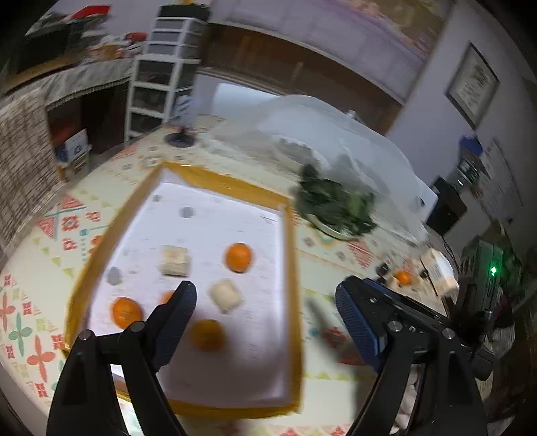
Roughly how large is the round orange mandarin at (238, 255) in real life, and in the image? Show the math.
Real size: about 3.7 cm
Edges: (236, 272), (241, 243)
Size in pixels = sqrt((241 - 236)^2 + (272 - 243)^2) = 29 px
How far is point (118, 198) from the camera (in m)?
0.262
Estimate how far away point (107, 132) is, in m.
1.107
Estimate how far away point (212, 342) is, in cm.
17.3
